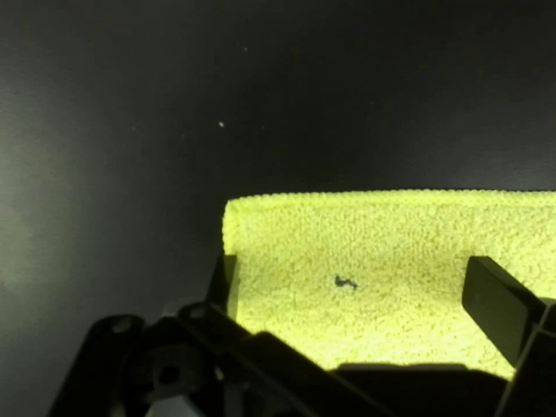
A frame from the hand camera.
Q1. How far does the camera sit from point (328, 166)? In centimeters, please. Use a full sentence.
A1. In camera coordinates, point (328, 166) has a depth of 16.2 centimetres.

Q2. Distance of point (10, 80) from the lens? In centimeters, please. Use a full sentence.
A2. The range from the camera to point (10, 80) is 15.4 centimetres.

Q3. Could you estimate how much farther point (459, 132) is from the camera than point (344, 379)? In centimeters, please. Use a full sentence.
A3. Along the optical axis, point (459, 132) is offset behind point (344, 379) by 7.3 centimetres.

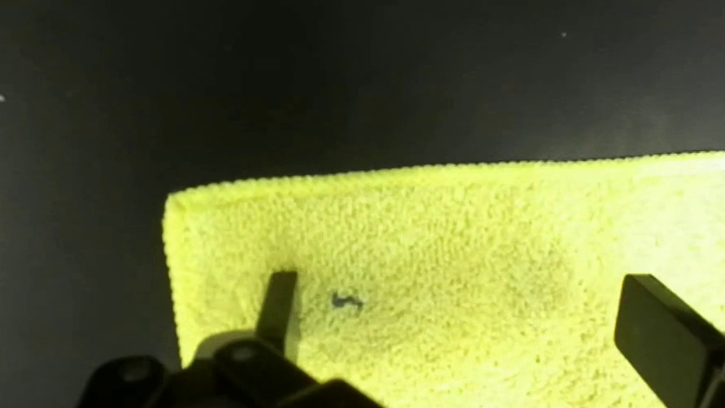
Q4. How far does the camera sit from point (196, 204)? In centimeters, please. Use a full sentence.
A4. In camera coordinates, point (196, 204) has a depth of 15.6 centimetres.

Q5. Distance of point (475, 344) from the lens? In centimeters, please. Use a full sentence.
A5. The range from the camera to point (475, 344) is 17.5 centimetres.

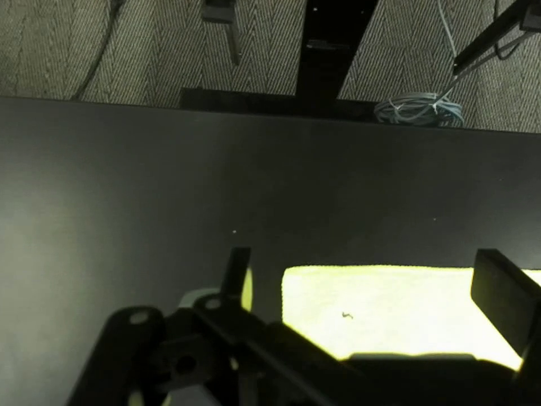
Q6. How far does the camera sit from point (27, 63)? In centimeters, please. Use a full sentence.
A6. In camera coordinates, point (27, 63) has a depth of 111.9 centimetres.

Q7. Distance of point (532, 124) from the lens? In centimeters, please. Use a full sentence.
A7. The range from the camera to point (532, 124) is 105.5 centimetres.

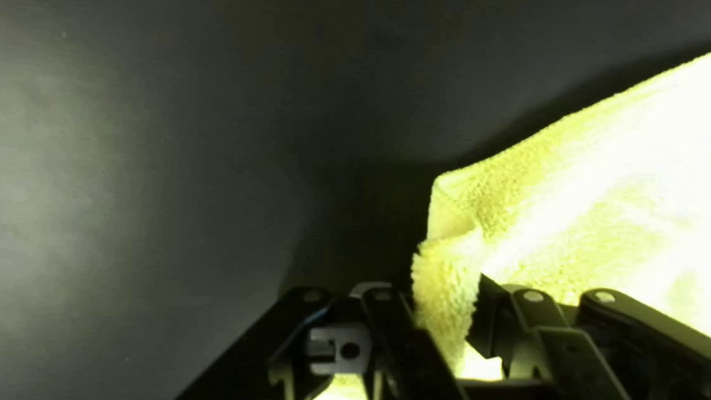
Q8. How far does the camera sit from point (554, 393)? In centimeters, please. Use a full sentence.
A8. In camera coordinates, point (554, 393) has a depth of 8.6 centimetres.

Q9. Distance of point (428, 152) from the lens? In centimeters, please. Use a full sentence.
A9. The range from the camera to point (428, 152) is 19.4 centimetres.

